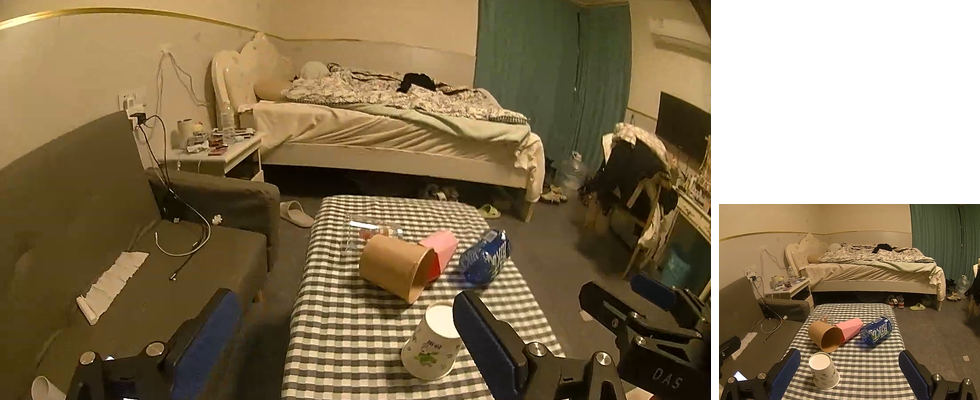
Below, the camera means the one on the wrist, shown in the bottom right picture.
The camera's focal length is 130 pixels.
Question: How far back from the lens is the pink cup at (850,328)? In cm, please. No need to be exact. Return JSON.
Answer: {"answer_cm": 41}

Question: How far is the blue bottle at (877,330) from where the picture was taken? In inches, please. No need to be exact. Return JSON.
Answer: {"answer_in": 15}

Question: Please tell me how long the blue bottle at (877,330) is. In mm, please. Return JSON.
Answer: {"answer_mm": 119}

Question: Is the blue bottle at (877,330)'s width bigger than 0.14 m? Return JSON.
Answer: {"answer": false}

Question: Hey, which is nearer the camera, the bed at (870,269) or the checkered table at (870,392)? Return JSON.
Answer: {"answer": "checkered table"}

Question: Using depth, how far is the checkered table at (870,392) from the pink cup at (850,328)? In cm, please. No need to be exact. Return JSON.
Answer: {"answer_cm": 21}

